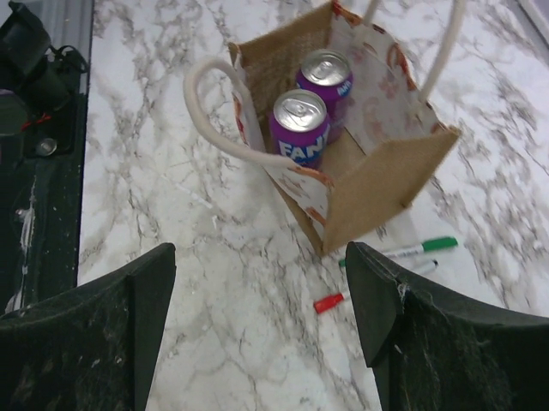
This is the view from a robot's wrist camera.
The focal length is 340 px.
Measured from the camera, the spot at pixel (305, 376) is 358 mm away.
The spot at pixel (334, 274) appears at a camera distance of 399 mm.
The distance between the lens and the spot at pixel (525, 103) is 482 mm.
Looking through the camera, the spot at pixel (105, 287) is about 93 mm away.
